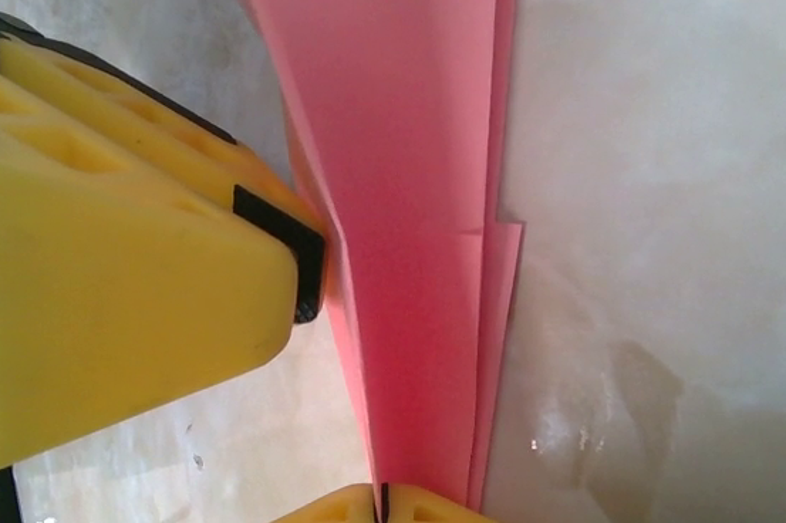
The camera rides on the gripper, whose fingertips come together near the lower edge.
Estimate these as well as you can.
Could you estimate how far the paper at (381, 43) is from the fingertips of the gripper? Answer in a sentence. It's 8.1 cm.
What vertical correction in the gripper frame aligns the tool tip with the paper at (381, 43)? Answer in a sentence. It's 7.1 cm up.
